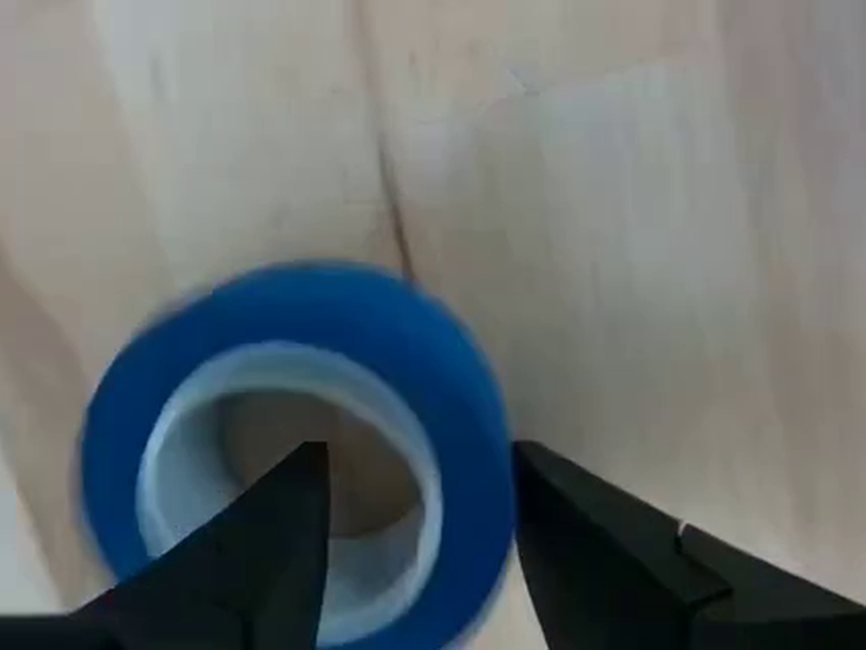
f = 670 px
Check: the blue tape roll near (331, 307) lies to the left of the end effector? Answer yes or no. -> yes
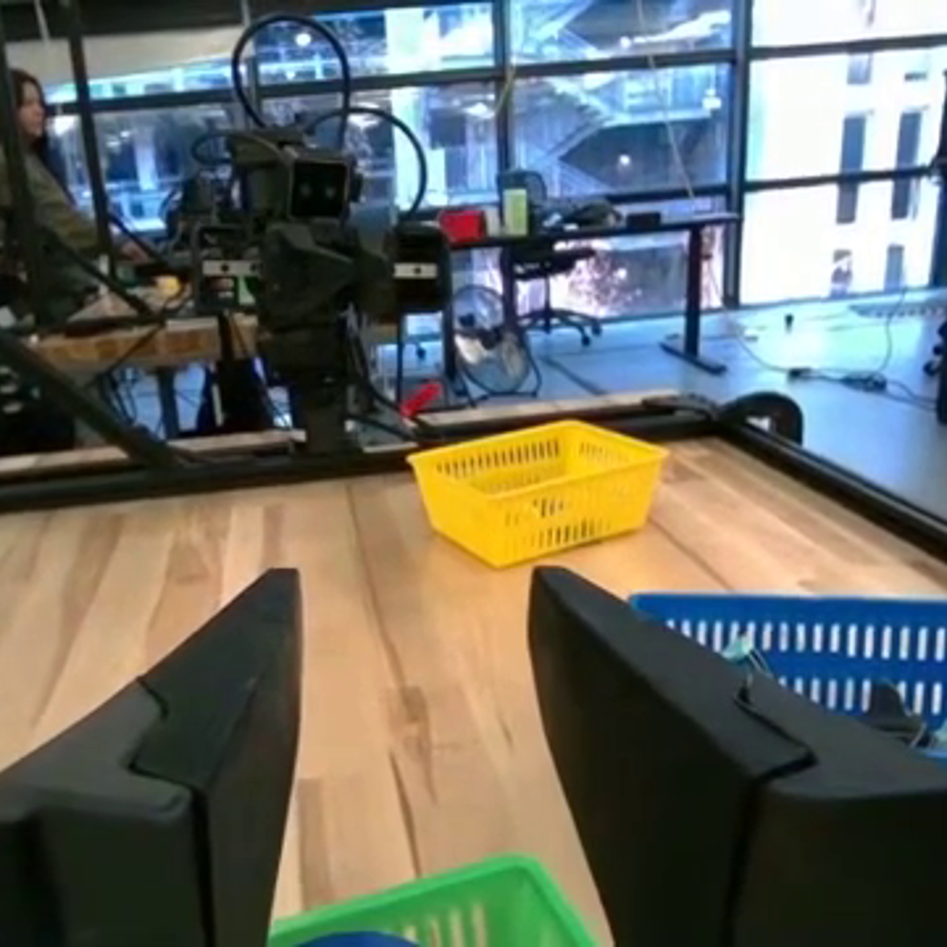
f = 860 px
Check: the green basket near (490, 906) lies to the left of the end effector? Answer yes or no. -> no
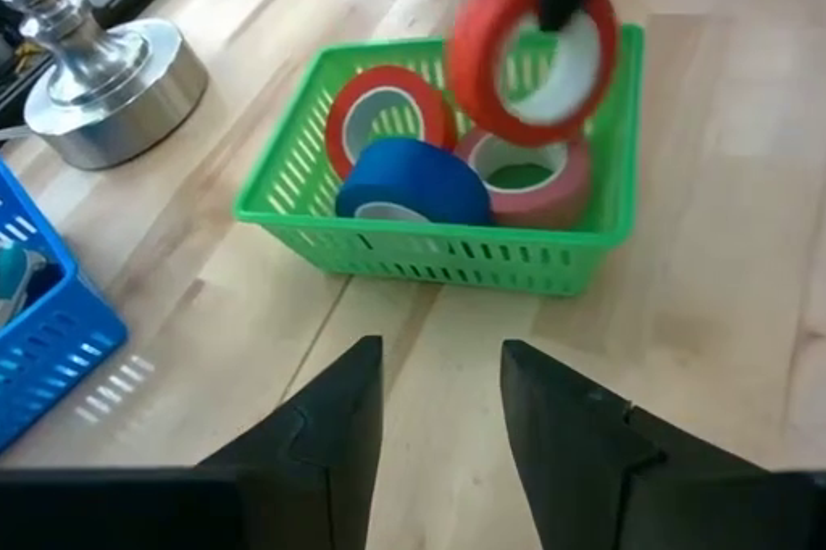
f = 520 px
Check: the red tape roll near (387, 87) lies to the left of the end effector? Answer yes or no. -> yes
